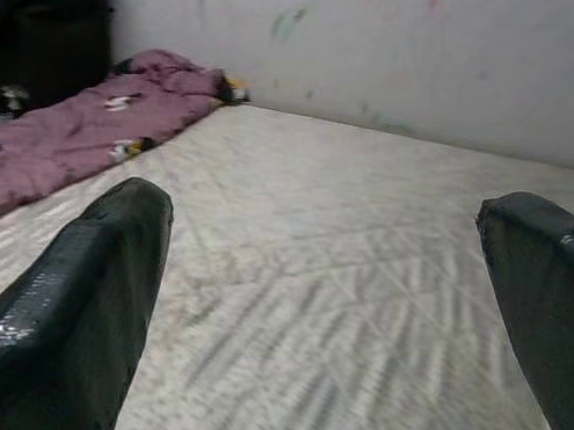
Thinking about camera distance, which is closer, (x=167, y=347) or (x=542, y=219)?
(x=542, y=219)

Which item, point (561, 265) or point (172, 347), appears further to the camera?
point (172, 347)

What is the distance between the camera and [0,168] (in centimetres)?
100.4

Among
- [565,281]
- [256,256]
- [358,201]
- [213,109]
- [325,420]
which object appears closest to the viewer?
[565,281]

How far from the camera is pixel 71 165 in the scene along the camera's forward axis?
40.99 inches

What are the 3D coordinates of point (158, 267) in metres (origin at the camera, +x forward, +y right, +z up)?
(0.094, -0.025, -0.010)

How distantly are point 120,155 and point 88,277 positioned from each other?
1129 mm

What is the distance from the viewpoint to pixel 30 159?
1.049 metres

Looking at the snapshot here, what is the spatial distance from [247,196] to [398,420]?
1.854ft

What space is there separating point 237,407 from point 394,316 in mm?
273

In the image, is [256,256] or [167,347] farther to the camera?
[256,256]

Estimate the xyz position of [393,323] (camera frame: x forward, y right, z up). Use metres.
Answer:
(0.696, 0.155, -0.158)

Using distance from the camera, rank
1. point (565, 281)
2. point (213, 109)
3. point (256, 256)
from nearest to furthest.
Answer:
1. point (565, 281)
2. point (256, 256)
3. point (213, 109)

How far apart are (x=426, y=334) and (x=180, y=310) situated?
0.356 meters

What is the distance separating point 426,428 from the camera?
1.818ft

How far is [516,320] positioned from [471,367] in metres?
0.607

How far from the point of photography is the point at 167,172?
1.088m

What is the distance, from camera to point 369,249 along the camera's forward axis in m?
0.856

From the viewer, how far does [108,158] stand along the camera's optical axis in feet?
3.600

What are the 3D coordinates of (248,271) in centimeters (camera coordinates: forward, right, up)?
(78.3, -6.3, -9.3)

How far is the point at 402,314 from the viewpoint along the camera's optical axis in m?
0.714

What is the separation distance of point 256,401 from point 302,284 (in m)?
0.228

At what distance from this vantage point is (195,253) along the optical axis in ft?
2.694
